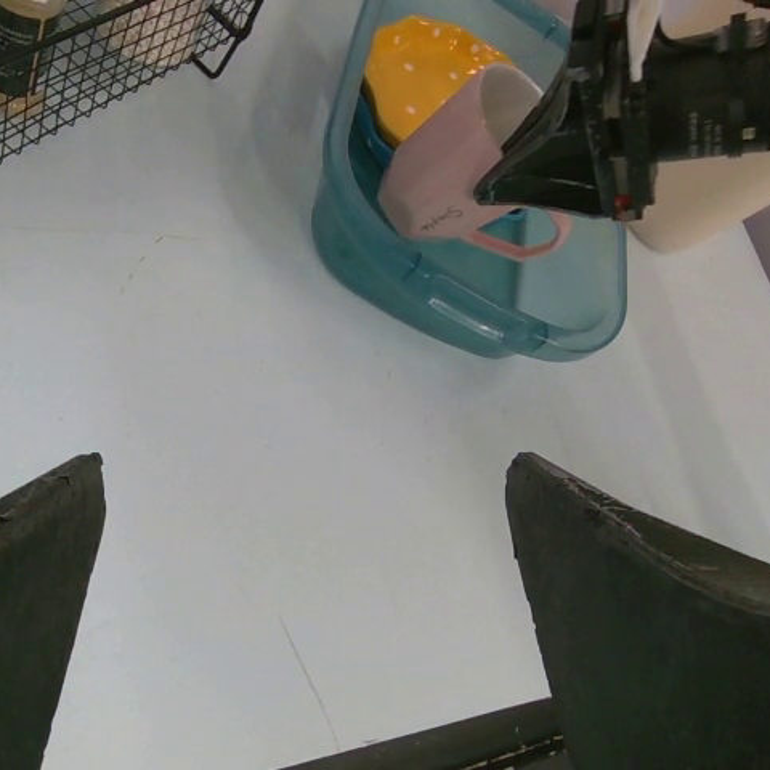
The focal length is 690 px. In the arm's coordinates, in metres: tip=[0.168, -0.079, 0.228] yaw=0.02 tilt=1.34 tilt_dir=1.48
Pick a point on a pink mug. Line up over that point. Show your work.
Pink mug: at (445, 156)
Going straight down, the gripper lands at: (99, 608)
Error right in the picture ≈ 0.156 m
Error up in the picture ≈ 0.268 m
Picture right, in the arm's axes = (cos(yaw), sin(yaw)) = (cos(0.02), sin(0.02)) = (1.000, 0.020)
Picture up, in the arm's axes = (-sin(yaw), cos(yaw)) = (-0.020, 1.000)
Move = error right × picture right + error up × picture up = 0.156 × (1.000, 0.020) + 0.268 × (-0.020, 1.000) = (0.151, 0.271) m
New position = tip + move = (0.168, -0.079) + (0.151, 0.271) = (0.319, 0.192) m
Length of the move = √(0.151² + 0.271²) = 0.310 m
Already lined up (within 0.02 m)? 0.310 ≥ 0.02, so no
